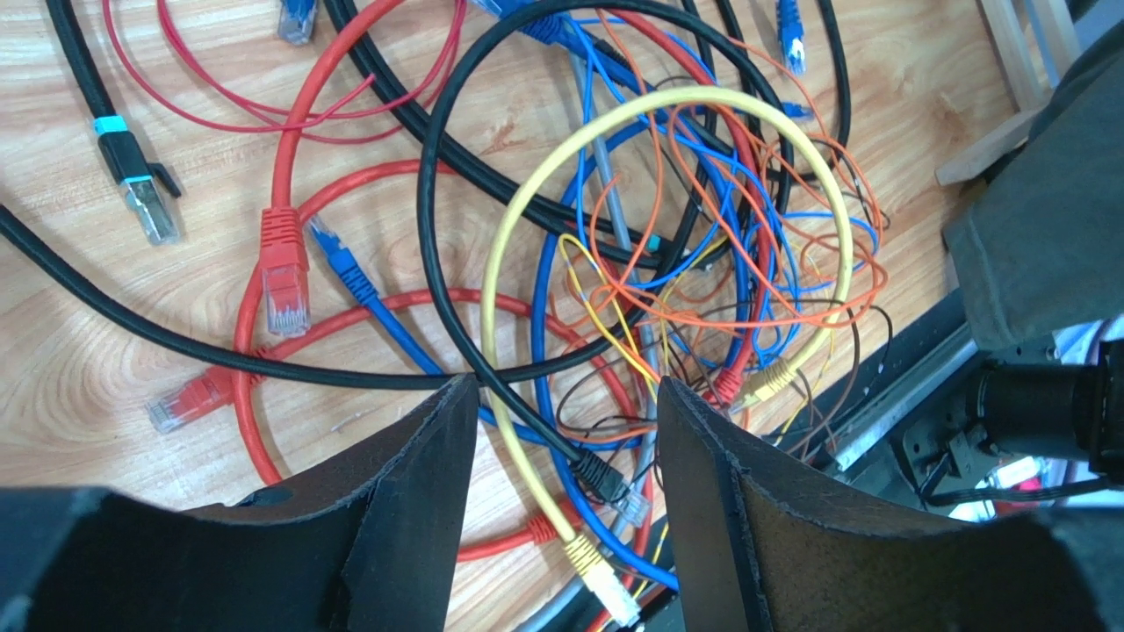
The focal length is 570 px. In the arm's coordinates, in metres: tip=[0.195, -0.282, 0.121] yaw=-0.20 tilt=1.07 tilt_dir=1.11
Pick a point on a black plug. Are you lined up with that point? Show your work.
Black plug: pixel (600, 477)
Where the gripper would land if lowered straight down: (459, 395)
Offset right in the image ≈ 0.052 m
Offset up in the image ≈ -0.033 m
Image right, in the arm's axes = (cos(yaw), sin(yaw)) = (cos(-0.20), sin(-0.20)) = (0.980, -0.199)
Image up, in the arm's axes = (-sin(yaw), cos(yaw)) = (0.199, 0.980)
Move = offset right × image right + offset up × image up = 0.052 × (0.980, -0.199) + (-0.033) × (0.199, 0.980) = (0.044, -0.043) m
Goal = tip + move = (0.195, -0.282) + (0.044, -0.043) = (0.239, -0.325) m
Length of the move = √(0.044² + (-0.043)²) = 0.062 m
Lined up (within 0.02 m)? 0.062 ≥ 0.02, so no
